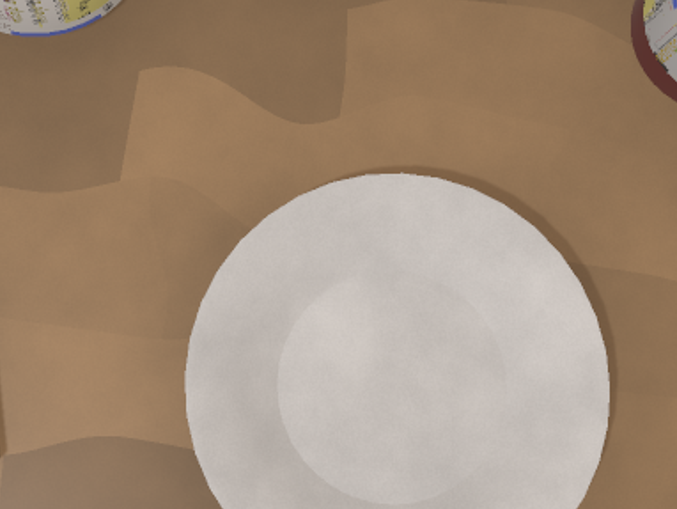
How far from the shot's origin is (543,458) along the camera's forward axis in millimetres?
462

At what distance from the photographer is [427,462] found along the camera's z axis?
0.467 meters

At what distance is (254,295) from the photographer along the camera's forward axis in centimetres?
45.9

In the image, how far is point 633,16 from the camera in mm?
503

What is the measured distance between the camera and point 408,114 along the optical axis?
0.490 metres

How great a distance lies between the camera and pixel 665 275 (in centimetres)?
49.2

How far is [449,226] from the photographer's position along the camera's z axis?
1.543 ft

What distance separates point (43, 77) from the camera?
477 millimetres

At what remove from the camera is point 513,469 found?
464 millimetres
